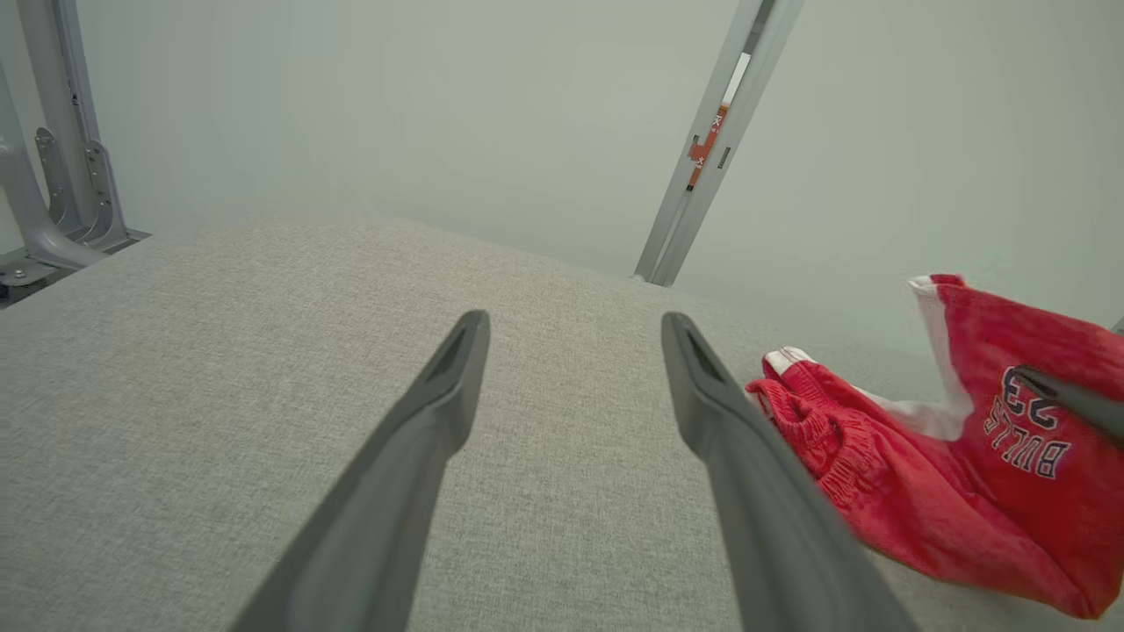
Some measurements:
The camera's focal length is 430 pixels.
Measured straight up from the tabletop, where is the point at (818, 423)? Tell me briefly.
Measured up from the tabletop, the point at (818, 423) is at 40 millimeters.

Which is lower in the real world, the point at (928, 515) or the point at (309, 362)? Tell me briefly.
Of the point at (928, 515) and the point at (309, 362), the point at (309, 362) is lower.

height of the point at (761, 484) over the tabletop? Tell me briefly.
Measured up from the tabletop, the point at (761, 484) is at 149 millimeters.

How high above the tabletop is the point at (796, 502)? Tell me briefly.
Relative to the tabletop, the height of the point at (796, 502) is 151 millimeters.

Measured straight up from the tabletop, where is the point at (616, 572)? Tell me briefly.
Relative to the tabletop, the height of the point at (616, 572) is 0 millimeters.

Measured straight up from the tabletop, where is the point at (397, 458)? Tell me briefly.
Measured up from the tabletop, the point at (397, 458) is at 138 millimeters.

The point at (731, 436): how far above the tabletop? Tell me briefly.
The point at (731, 436) is 148 millimeters above the tabletop.

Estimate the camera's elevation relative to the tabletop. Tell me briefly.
The camera is 200 millimeters above the tabletop.

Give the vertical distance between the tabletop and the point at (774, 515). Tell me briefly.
Measured up from the tabletop, the point at (774, 515) is at 149 millimeters.

